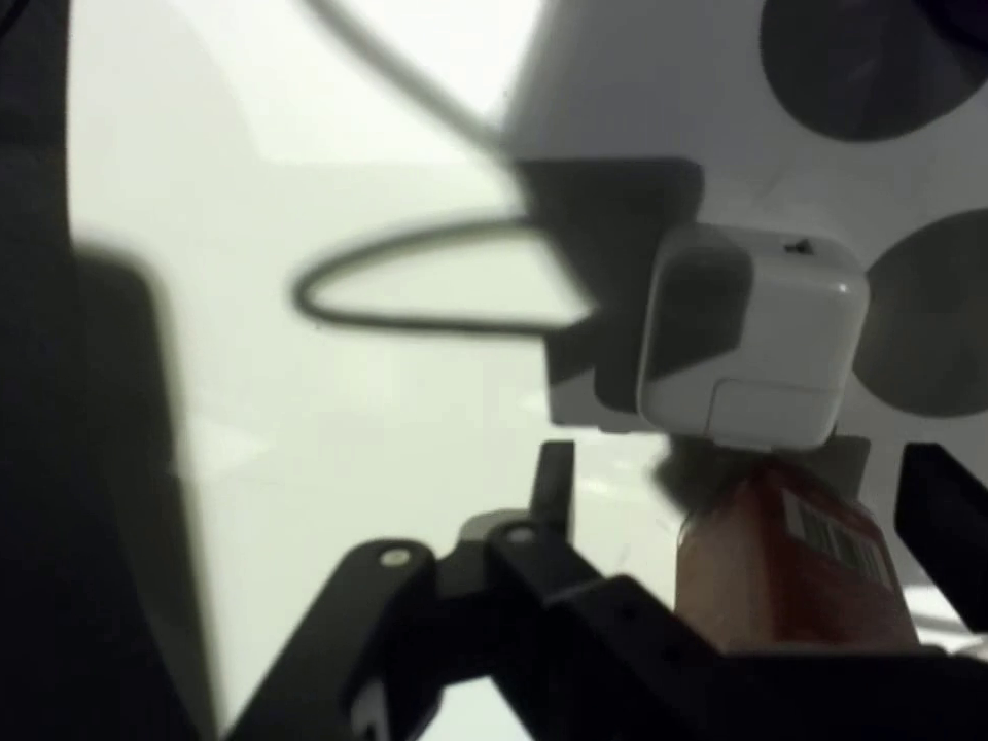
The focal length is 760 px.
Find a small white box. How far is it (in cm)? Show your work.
Location: (752, 328)
Opposite edges: (645, 324), (856, 353)
Size in pixels = √((856 − 645)² + (353 − 324)²) = 213 px
Real size ≈ 4.5 cm
Depth = focal length × real size ÷ size in pixels = 760 × 4.5 ÷ 213 = 16.1 cm
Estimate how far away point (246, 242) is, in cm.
19.4
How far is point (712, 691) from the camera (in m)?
0.079
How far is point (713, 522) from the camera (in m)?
0.198
